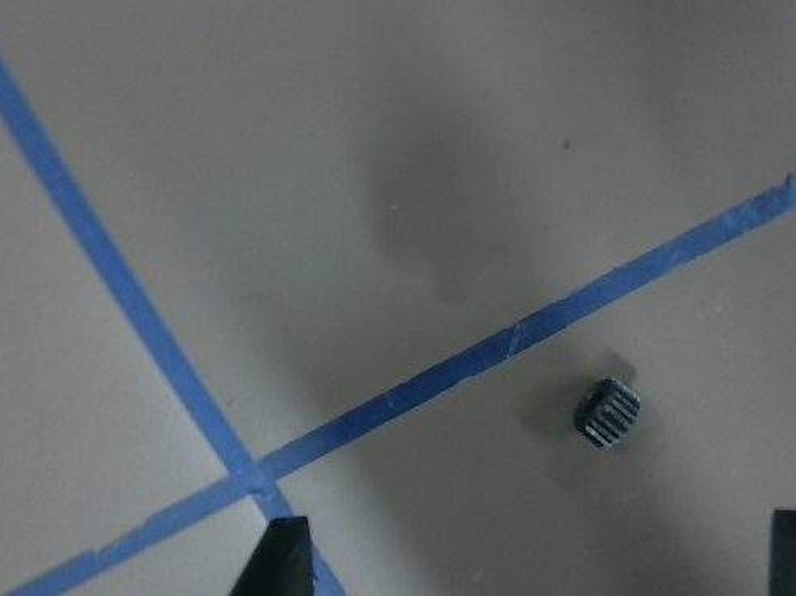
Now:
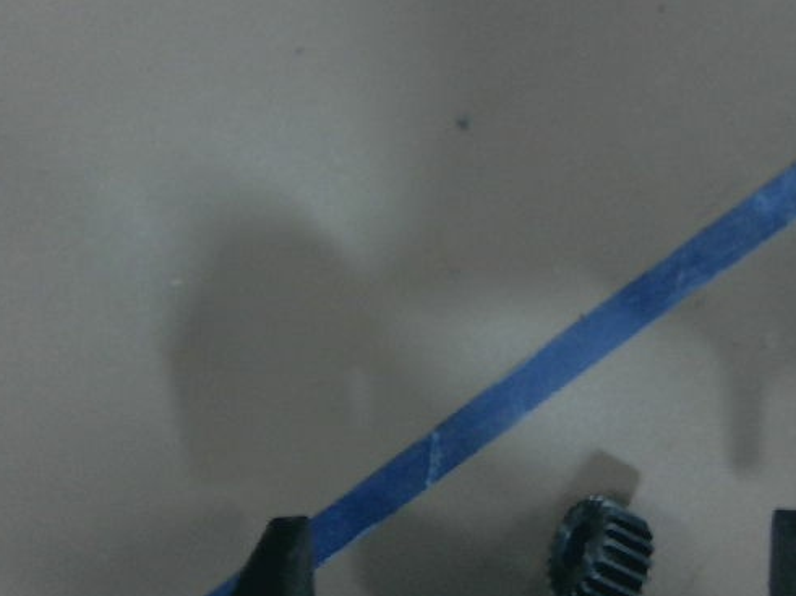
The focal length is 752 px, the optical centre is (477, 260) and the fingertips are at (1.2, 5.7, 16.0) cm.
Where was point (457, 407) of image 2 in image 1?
[533, 311]
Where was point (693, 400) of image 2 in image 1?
[672, 332]
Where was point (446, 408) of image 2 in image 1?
[527, 311]
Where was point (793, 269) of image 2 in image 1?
[742, 262]
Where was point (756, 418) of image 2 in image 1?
[711, 348]
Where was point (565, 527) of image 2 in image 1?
[589, 392]
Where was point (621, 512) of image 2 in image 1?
[623, 389]
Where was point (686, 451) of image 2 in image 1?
[665, 361]
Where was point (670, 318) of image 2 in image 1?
[666, 279]
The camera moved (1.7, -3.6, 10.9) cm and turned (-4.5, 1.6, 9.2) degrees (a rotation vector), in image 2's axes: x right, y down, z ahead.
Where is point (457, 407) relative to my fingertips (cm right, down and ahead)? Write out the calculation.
Same point in image 1: (533, 311)
Lens distortion: small
Corrected for the turn = (533, 311) rotated by (4.5, -1.6, -9.2) degrees = (515, 244)
Shift in y = 244 - 407 = -163 px
Pixels from centre = 244 - 260 = -16 px
Depth = (focal length * move down - pixels from centre * move ahead) / shift = (752 * (-3.6) - (-16) * 10.9) / (-163) = (-2707.2 - (-174.4)) / (-163) = -2532.8 / (-163) = 15.5 cm
Right of the camera = (x - centre x) * depth / focal length = (457 - 477) * 15.5 / 752 = -0.4 cm
Down from the camera = (y - centre y) * depth / focal length = (407 - 260) * 15.5 / 752 = 3.0 cm
Offset = (right, down, depth) - fingertips = (-0.4, 3.0, 15.5) - (1.2, 5.7, 16.0) = (-1.6, -2.7, -0.5) cm
Would closing now pinch that exact spot? no
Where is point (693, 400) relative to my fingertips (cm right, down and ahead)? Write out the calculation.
Same point in image 1: (672, 332)
Lens distortion: small
Corrected for the turn = (672, 332) rotated by (4.5, -1.6, -9.2) degrees = (653, 243)
Shift in y = 243 - 400 = -157 px
Pixels from centre = 243 - 260 = -17 px
Depth = (focal length * move down - pixels from centre * move ahead) / shift = (752 * (-3.6) - (-17) * 10.9) / (-157) = (-2707.2 - (-185.3)) / (-157) = -2521.9 / (-157) = 16.1 cm
Right of the camera = (x - centre x) * depth / focal length = (693 - 477) * 16.1 / 752 = 4.6 cm
Down from the camera = (y - centre y) * depth / focal length = (400 - 260) * 16.1 / 752 = 3.0 cm
Offset = (right, down, depth) - fingertips = (4.6, 3.0, 16.1) - (1.2, 5.7, 16.0) = (3.4, -2.7, 0.1) cm
Would closing now pinch that exact spot? no
